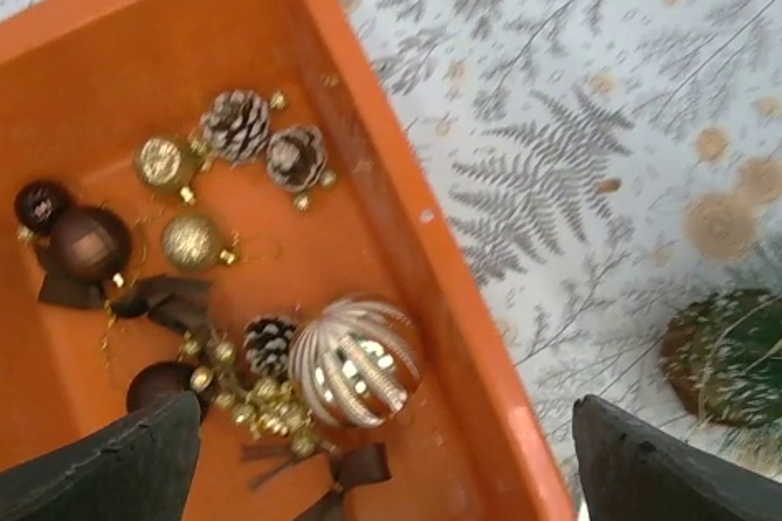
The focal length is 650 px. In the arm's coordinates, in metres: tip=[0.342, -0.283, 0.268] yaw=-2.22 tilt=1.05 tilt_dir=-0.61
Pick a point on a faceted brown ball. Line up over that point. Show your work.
Faceted brown ball: pixel (88, 235)
Going straight down, the gripper lands at: (416, 426)
Gap right in the image ≈ -0.198 m
Gap up in the image ≈ 0.112 m
Image right, in the arm's axes = (cos(yaw), sin(yaw)) = (cos(-2.22), sin(-2.22)) = (-0.605, -0.797)
Image up, in the arm's axes = (-sin(yaw), cos(yaw)) = (0.797, -0.605)
Move = gap right · image right + gap up · image up = -0.198 · (-0.605, -0.797) + 0.112 · (0.797, -0.605) = (0.209, 0.090) m
Target = tip + move = (0.342, -0.283) + (0.209, 0.090) = (0.551, -0.193) m
Length of the move = √(0.209² + 0.090²) = 0.228 m
Already lined up (within 0.02 m)? 0.228 ≥ 0.02, so no
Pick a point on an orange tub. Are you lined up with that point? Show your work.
Orange tub: pixel (121, 58)
Going straight down, the gripper lands at: (416, 426)
Gap right in the image ≈ -0.168 m
Gap up in the image ≈ 0.206 m
Image right, in the arm's axes = (cos(yaw), sin(yaw)) = (cos(-2.22), sin(-2.22)) = (-0.605, -0.797)
Image up, in the arm's axes = (-sin(yaw), cos(yaw)) = (0.797, -0.605)
Move = gap right · image right + gap up · image up = -0.168 · (-0.605, -0.797) + 0.206 · (0.797, -0.605) = (0.266, 0.009) m
Target = tip + move = (0.342, -0.283) + (0.266, 0.009) = (0.608, -0.274) m
Length of the move = √(0.266² + 0.009²) = 0.266 m
Lined up (within 0.02 m)? 0.266 ≥ 0.02, so no
